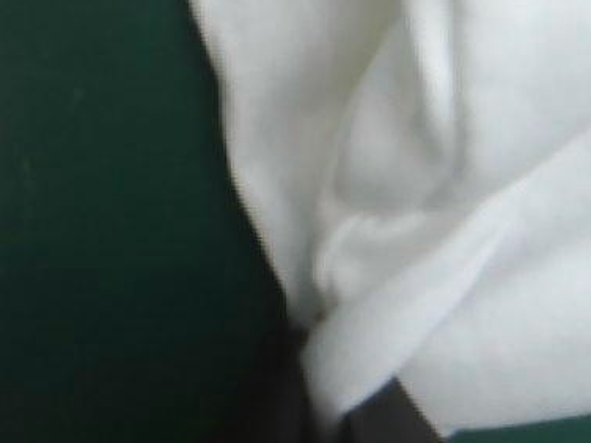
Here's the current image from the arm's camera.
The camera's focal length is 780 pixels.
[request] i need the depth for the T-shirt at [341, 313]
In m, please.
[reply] It's roughly 0.103 metres from the lens.
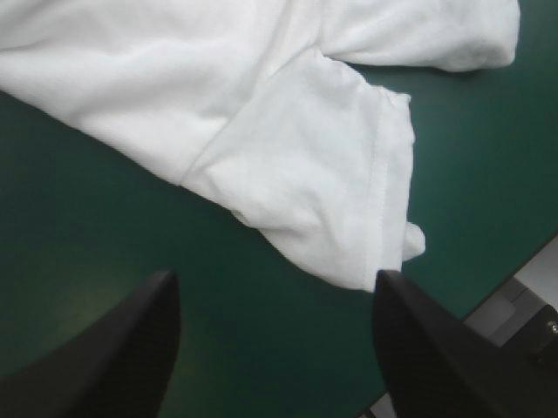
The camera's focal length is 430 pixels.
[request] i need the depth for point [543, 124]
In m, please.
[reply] It's roughly 0.240 metres from the lens.
